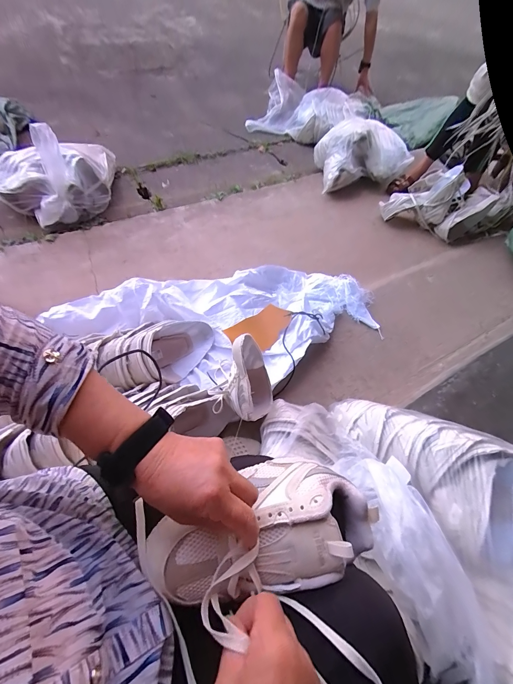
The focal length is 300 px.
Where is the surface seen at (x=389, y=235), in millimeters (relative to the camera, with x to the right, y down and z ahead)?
(624, -496, 1381)

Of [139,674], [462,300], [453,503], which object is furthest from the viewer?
[462,300]

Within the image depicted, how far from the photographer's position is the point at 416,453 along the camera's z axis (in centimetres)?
58.0

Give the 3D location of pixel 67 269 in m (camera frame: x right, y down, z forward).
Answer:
(-0.648, -0.249, 1.014)

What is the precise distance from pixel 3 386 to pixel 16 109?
183.9cm

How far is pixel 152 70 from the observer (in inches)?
75.28

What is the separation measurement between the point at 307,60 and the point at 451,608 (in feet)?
9.656

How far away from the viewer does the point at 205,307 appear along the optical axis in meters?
0.977

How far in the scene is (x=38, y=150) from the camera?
101.1 centimetres

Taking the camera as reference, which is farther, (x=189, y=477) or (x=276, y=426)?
(x=276, y=426)

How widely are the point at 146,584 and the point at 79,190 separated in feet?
4.165

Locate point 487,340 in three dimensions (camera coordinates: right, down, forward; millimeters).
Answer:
(786, -6, 1005)

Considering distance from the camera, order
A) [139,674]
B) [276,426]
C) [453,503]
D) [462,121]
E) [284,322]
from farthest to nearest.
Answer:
[462,121]
[284,322]
[276,426]
[453,503]
[139,674]

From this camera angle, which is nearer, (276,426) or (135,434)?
(135,434)

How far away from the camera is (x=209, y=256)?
1.150 meters

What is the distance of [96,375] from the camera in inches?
10.80

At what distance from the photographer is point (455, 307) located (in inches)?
43.67

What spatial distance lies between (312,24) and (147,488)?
272.5cm

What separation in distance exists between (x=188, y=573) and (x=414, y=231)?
1.560 meters

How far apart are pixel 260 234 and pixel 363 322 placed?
1.827 ft

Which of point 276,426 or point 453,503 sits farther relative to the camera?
point 276,426

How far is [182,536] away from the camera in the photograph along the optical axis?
286 millimetres

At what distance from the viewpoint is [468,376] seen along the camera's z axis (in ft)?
2.956
